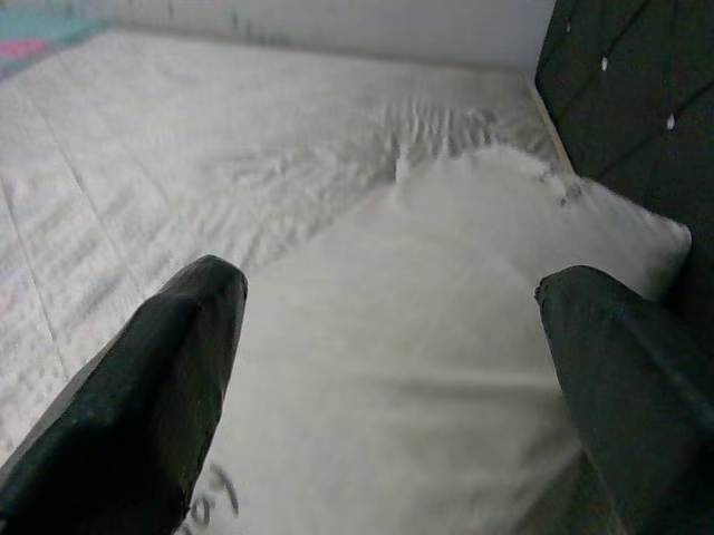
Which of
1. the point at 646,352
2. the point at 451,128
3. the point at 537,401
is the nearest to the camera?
the point at 646,352

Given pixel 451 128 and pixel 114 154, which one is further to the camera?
pixel 451 128

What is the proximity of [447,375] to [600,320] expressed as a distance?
23.3cm

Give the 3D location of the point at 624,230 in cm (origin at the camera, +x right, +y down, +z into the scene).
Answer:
(26.6, -3.3, 45.4)

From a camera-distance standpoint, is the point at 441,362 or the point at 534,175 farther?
the point at 534,175

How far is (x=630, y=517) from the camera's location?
73mm

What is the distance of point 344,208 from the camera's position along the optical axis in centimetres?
70.0

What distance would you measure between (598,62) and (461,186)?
0.496 m

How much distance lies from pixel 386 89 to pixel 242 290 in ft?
3.376

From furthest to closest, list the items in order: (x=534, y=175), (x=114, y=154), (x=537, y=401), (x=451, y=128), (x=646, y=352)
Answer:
(x=451, y=128) > (x=114, y=154) > (x=534, y=175) > (x=537, y=401) > (x=646, y=352)

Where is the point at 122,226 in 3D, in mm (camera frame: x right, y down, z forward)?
(-330, -50, 635)

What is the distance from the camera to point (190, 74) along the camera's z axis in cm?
106.3

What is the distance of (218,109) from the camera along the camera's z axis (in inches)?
36.83

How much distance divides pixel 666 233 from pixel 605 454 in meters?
0.487

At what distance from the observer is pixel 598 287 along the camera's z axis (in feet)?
0.280

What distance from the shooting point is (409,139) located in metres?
0.876

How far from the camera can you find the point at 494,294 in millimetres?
351

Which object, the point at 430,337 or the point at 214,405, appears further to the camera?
the point at 430,337

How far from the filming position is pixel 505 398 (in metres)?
0.299

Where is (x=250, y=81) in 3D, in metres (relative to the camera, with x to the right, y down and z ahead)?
(-0.248, -0.417, 1.047)

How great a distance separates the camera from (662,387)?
0.065m

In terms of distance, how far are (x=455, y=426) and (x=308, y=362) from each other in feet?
0.342

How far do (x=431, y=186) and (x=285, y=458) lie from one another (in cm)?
31.8
